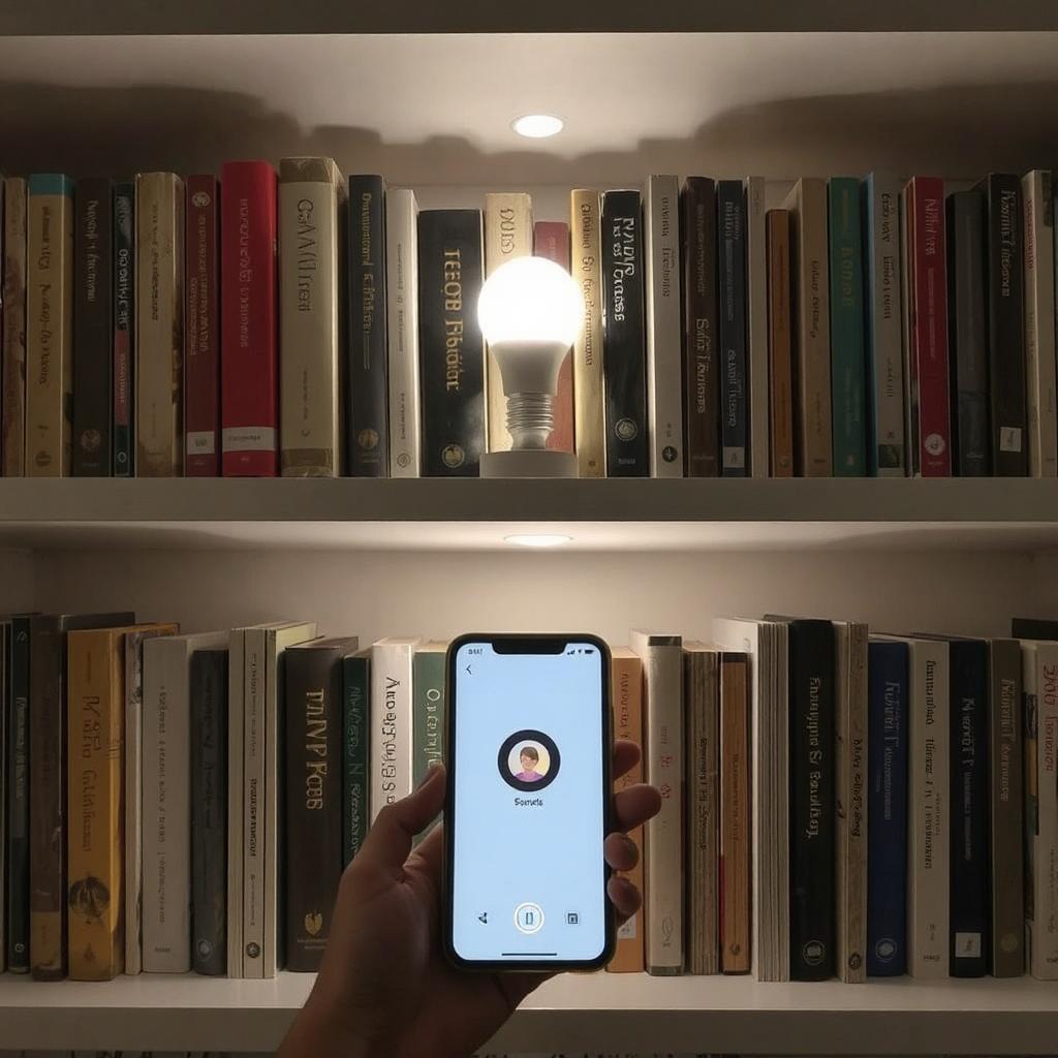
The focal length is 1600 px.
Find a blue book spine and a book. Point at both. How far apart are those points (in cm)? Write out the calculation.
Blue book spine: pixel (885, 812), depth ≈ 94.4 cm
Book: pixel (51, 784), depth ≈ 93.8 cm
Gap in the image plane ≈ 49.2 cm
Depth gap = 94.4 − 93.8 = 0.6 cm
Total distance = √(gap in the image plane² + depth gap²) = √(49.2² + 0.6²) = 49.2 cm
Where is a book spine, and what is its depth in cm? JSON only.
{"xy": [98, 807], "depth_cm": 93.8}
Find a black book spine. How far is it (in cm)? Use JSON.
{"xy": [811, 798], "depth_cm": 94.3}
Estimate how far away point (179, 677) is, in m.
0.95
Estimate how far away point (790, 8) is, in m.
0.87
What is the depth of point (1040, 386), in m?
0.93
